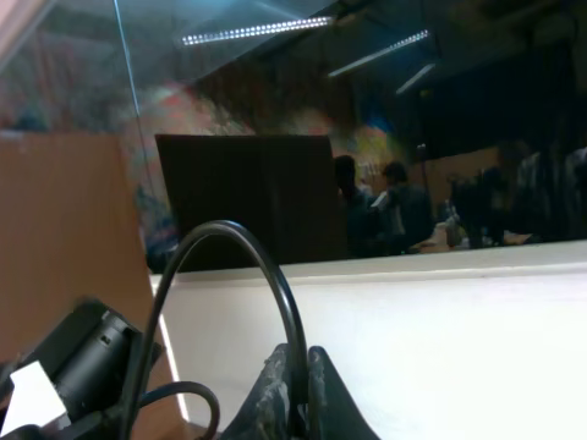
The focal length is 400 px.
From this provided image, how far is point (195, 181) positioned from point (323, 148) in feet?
2.076

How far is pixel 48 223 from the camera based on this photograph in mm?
866

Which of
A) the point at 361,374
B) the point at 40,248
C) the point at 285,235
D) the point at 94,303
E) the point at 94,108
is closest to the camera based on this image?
the point at 94,303

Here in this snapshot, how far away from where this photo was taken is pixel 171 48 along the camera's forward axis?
7.080 ft

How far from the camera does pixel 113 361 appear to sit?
24.8cm

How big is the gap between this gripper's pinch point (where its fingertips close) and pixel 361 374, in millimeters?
637

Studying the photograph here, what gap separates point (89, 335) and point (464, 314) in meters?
0.478

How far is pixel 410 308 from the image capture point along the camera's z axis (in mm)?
601

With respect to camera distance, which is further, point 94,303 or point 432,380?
point 432,380

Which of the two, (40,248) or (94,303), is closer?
(94,303)

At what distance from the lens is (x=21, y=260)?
820mm

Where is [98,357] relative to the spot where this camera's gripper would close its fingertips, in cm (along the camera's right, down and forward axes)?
(-12.2, 4.9, 15.0)

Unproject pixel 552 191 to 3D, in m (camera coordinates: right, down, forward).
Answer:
(1.436, -0.159, 2.146)

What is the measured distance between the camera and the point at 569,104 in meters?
2.043

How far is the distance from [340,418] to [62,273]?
96.7cm

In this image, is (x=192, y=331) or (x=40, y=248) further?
(x=192, y=331)

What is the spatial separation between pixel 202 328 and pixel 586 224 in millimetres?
2133

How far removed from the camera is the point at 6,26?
4.990 feet

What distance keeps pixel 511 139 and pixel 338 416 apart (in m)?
2.559

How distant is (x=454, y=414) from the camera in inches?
22.81

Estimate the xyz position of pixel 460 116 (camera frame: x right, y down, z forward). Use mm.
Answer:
(1030, -636, 2409)

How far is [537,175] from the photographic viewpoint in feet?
7.122

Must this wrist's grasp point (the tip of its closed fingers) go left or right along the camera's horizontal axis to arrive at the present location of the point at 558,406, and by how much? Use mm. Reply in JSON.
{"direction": "right", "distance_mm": 334}

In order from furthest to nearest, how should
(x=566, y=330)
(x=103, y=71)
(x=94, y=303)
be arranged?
(x=103, y=71), (x=566, y=330), (x=94, y=303)

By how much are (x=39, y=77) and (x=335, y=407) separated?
275.4 centimetres

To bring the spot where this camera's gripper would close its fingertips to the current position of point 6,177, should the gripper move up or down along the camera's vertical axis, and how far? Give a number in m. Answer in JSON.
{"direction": "up", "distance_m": 0.121}

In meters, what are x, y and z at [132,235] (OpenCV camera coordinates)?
(-0.402, 0.038, 1.005)
